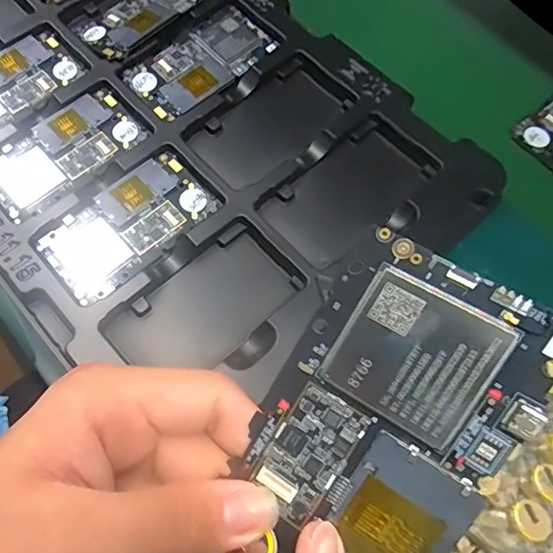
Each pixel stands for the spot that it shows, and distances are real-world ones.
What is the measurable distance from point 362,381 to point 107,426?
0.275 feet

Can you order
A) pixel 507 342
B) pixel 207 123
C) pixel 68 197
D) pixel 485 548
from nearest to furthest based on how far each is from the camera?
1. pixel 507 342
2. pixel 485 548
3. pixel 68 197
4. pixel 207 123

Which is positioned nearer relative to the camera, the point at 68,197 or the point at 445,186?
the point at 68,197

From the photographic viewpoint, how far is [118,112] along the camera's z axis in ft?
1.279

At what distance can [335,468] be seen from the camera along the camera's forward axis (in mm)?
167

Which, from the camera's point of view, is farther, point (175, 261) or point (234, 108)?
point (234, 108)

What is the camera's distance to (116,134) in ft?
1.254

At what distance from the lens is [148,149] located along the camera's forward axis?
0.378 metres

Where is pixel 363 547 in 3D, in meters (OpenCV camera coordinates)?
(0.025, 0.085, 0.161)

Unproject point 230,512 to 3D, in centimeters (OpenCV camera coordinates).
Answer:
(-1.7, 7.7, 16.0)

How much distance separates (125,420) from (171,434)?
19 millimetres

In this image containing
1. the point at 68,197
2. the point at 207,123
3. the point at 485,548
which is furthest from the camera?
the point at 207,123

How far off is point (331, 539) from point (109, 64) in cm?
38.9

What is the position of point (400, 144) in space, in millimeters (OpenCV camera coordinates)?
(90, -104, 421)

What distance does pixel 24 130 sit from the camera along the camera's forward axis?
0.367m

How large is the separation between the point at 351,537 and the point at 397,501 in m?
0.019

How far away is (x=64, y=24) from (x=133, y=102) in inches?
4.18

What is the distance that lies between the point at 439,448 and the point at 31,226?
11.77 inches

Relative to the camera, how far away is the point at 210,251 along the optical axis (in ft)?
1.183

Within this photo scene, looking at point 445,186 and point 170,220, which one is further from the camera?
point 445,186

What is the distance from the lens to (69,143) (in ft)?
1.217

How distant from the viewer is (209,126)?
396 mm

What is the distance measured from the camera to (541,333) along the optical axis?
15.7cm
